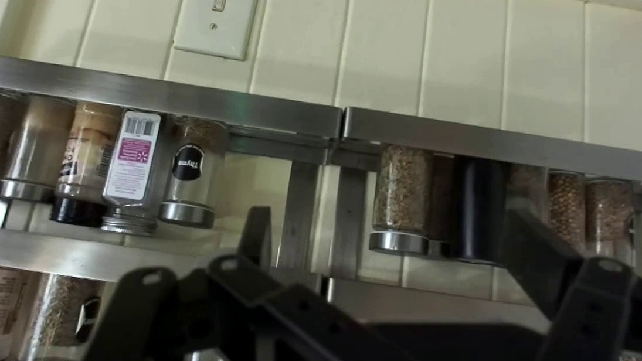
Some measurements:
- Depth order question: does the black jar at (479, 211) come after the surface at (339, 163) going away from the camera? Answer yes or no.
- No
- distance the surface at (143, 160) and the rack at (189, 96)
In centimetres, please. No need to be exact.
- 7 centimetres
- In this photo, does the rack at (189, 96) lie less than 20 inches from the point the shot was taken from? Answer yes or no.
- Yes
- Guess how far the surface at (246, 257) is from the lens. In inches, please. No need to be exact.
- 5 inches
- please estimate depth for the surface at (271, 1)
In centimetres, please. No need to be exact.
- 44 centimetres
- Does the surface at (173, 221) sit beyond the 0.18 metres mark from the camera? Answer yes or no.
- Yes
